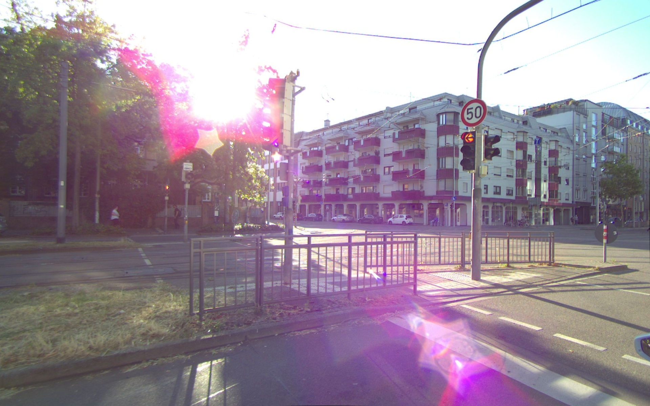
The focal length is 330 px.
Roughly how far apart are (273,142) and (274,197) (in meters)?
71.8

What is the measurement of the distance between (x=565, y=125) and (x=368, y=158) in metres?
41.9

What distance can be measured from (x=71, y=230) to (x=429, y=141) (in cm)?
4054

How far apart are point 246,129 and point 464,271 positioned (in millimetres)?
19559

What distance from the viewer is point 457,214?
46.7m

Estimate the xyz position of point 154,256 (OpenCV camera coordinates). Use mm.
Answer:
(-5392, 1532, 10410)

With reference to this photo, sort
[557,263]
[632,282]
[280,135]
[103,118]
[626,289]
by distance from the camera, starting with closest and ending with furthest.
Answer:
[280,135] → [626,289] → [632,282] → [557,263] → [103,118]

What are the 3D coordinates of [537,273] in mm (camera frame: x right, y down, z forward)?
(4749, 1476, 7522)

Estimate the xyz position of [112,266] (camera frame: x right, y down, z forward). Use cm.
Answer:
(-564, 153, 874)

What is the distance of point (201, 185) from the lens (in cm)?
4054

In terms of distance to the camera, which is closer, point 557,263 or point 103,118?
point 557,263

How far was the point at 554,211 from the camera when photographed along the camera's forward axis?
6544cm

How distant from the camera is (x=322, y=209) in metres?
61.4

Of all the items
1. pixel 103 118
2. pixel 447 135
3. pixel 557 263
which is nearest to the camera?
pixel 557 263

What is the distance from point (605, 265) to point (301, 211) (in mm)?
68184

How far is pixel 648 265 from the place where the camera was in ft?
30.2

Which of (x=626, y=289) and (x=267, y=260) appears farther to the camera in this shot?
(x=267, y=260)

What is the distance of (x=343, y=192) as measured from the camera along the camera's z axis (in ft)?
190

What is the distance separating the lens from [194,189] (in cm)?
3979

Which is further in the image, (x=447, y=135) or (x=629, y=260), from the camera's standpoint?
(x=447, y=135)

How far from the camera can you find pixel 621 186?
47475 mm

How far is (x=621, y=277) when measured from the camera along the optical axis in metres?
7.31

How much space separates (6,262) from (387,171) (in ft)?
153
